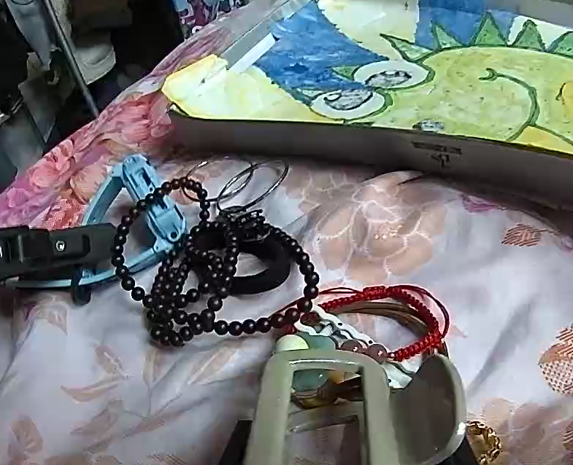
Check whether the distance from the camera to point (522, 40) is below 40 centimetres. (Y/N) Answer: Y
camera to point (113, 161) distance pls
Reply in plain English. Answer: That's 33.7 centimetres.
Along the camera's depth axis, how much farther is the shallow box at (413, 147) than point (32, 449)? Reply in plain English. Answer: 7.0 centimetres more distance.
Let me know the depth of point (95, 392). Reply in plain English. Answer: About 17.5 centimetres from the camera.
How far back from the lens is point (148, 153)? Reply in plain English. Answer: The camera is 36.2 centimetres from point (148, 153).
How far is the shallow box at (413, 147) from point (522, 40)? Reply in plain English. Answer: Just about 19.4 centimetres.
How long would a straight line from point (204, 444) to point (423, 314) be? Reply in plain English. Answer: They're about 9.6 centimetres apart.
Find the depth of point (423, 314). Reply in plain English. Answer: About 16.6 centimetres.
